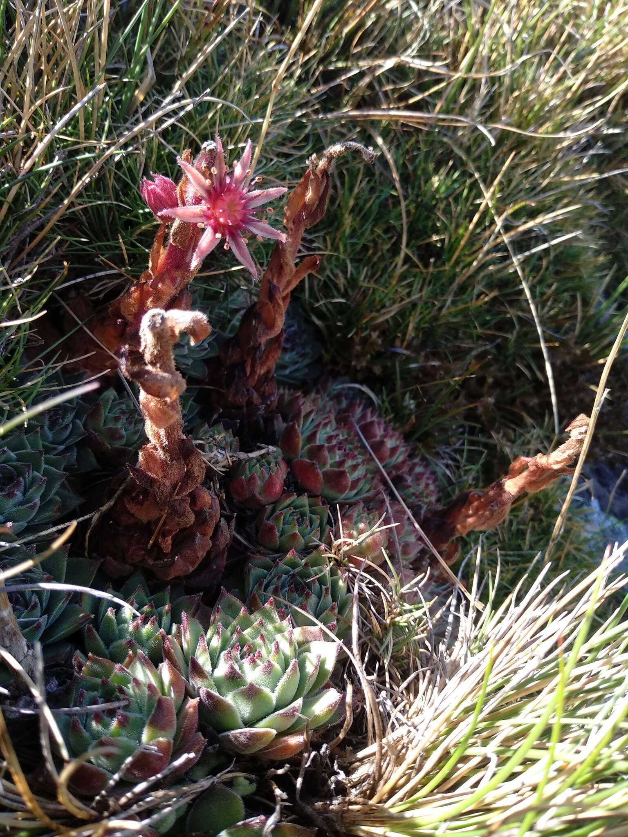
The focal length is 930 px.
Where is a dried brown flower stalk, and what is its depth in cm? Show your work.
Pixel: (273, 301)
Edge pixels: (230, 411), (336, 145)
Size in the image = √((336 - 230)² + (411 - 145)²) = 286 px
Actual size ≈ 7.3 cm
Distance = focal length × actual size / size in the image = 930 × 7.3 / 286 = 23.7 cm
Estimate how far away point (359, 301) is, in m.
0.307
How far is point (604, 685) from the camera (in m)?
0.182
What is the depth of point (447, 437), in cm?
31.8
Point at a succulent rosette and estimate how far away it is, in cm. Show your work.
Pixel: (256, 677)
Edge pixels: (182, 622), (325, 726)
Size in the image = √((325 - 182)² + (726 - 622)²) = 177 px
Actual size ≈ 3.6 cm
Distance = focal length × actual size / size in the image = 930 × 3.6 / 177 = 18.9 cm
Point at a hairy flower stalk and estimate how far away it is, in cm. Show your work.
Pixel: (163, 469)
Edge pixels: (161, 578), (168, 311)
Size in the image = √((168 - 161)² + (578 - 311)²) = 267 px
Actual size ≈ 5.7 cm
Distance = focal length × actual size / size in the image = 930 × 5.7 / 267 = 19.9 cm
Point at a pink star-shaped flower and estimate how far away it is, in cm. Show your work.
Pixel: (226, 208)
Edge pixels: (216, 138), (253, 277)
Size in the image = √((253 - 216)² + (277 - 138)²) = 144 px
Actual size ≈ 2.9 cm
Distance = focal length × actual size / size in the image = 930 × 2.9 / 144 = 18.7 cm
